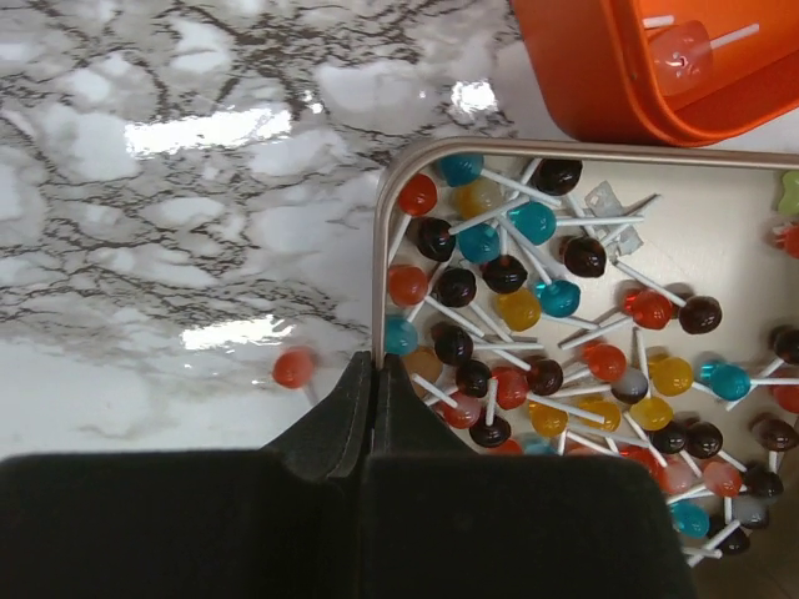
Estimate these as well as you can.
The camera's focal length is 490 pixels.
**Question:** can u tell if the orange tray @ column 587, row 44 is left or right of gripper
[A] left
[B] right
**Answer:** [B]

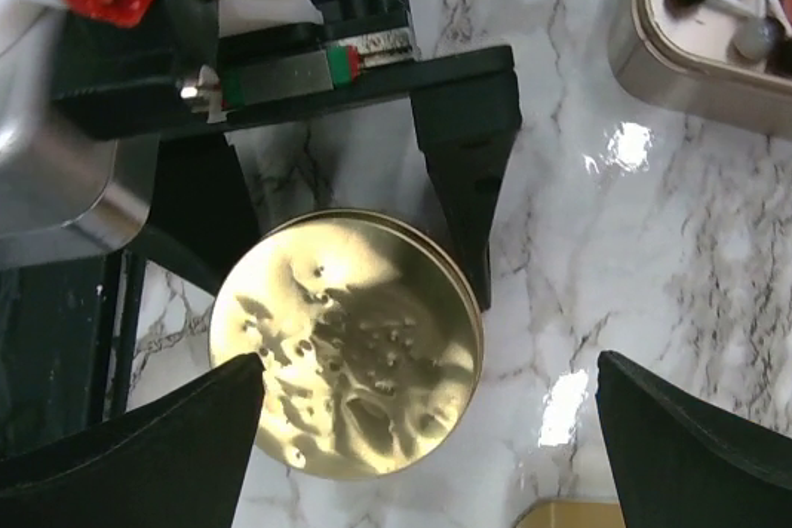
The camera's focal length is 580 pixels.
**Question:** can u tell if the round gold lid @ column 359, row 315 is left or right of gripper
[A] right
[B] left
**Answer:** [B]

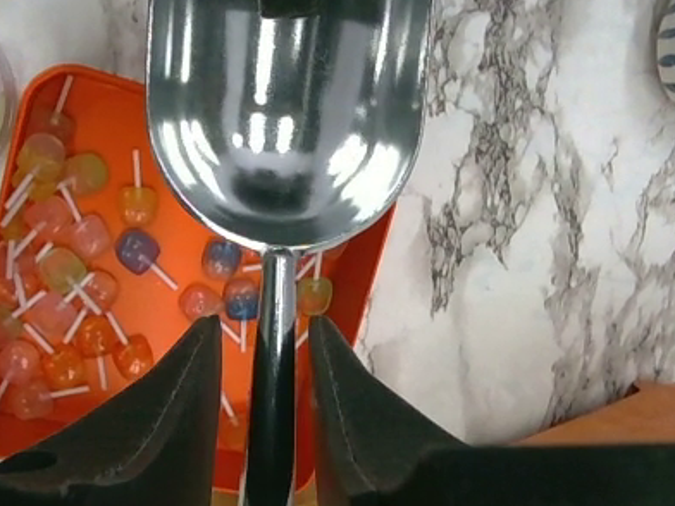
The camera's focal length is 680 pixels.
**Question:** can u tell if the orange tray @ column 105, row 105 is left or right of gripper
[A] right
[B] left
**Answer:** [B]

